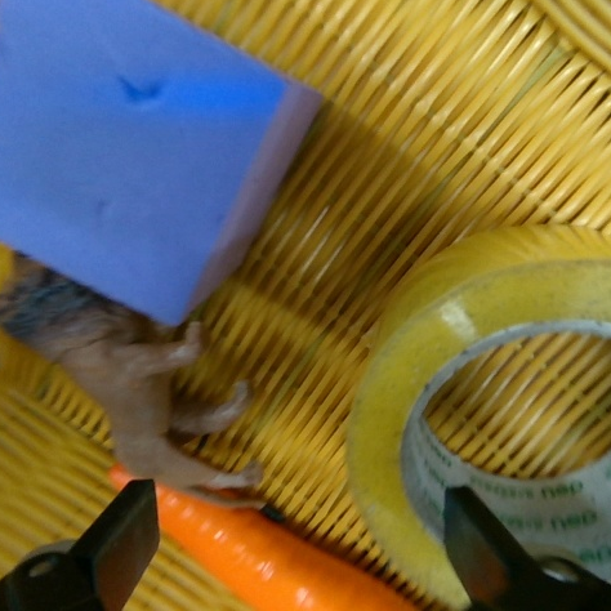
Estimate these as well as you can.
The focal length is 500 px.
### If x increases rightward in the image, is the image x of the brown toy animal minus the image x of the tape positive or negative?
negative

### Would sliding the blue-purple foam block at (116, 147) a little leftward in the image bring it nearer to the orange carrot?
no

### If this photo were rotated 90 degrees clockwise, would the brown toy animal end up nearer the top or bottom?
top

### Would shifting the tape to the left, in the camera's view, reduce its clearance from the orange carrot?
yes

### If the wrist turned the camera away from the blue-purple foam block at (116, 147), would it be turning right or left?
right

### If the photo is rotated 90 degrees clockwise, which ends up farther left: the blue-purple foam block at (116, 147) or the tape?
the tape

